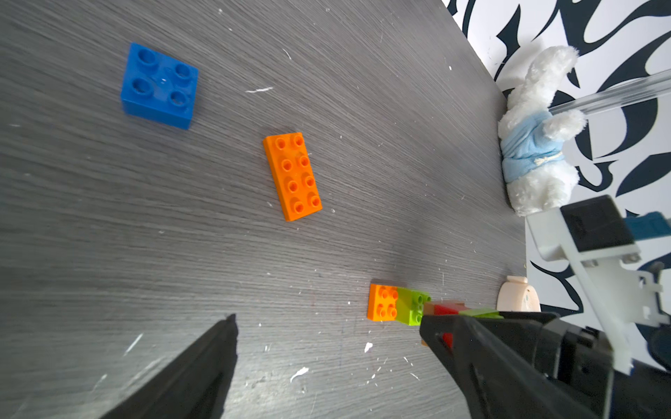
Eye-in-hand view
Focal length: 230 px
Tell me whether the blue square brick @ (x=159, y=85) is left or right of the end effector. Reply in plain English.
Left, no doubt.

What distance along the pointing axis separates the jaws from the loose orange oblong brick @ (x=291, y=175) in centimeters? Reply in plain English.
Roughly 11.4 centimetres ahead of the tips.

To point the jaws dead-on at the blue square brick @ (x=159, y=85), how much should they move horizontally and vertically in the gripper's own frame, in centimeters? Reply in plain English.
In the gripper's own frame, pointing the fingers straight at the blue square brick @ (x=159, y=85) calls for a shift of 10.1 centimetres to the left and 8.4 centimetres up.

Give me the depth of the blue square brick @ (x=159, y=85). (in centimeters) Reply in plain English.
It's about 13.0 centimetres away.

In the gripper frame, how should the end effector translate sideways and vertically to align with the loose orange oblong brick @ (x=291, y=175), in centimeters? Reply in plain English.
Go 3.9 centimetres to the left and 2.1 centimetres up.

